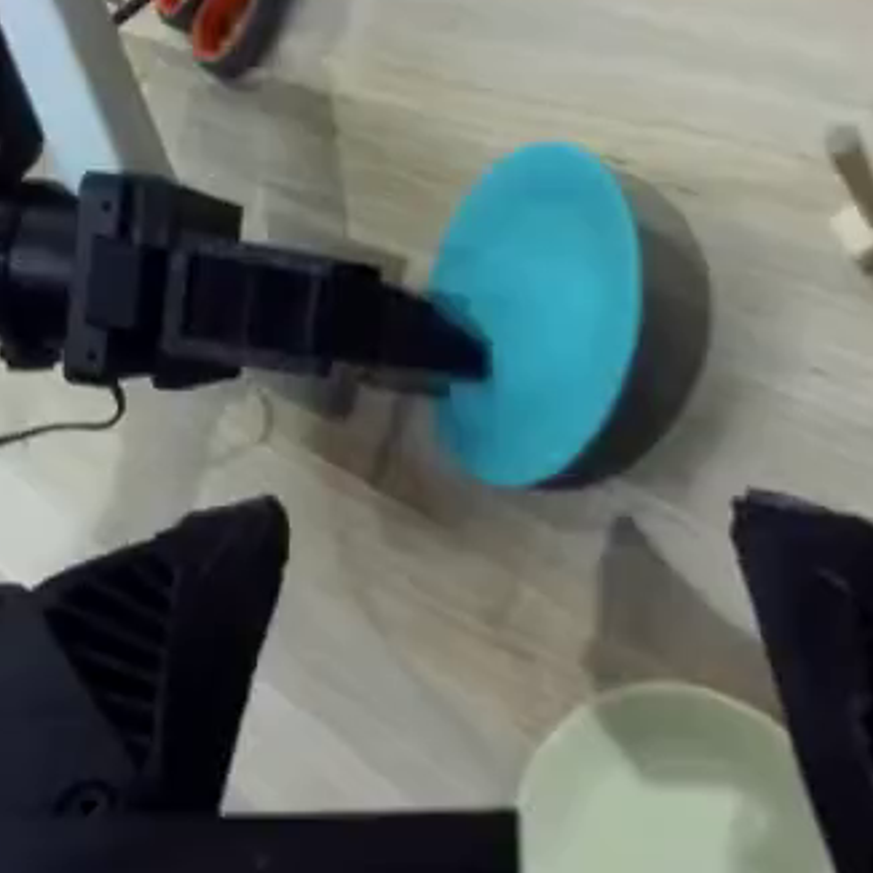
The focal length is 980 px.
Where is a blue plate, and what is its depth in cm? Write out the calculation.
Position in the image: (536, 271)
Opposite edges: (535, 145), (535, 483)
Size in the image = 483 - 145 = 338 px
Real size: about 11.2 cm
Depth = focal length * real size / size in the image = 980 * 11.2 / 338 = 32.5 cm
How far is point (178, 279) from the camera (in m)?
0.30
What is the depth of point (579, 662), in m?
0.33
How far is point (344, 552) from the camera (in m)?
0.38
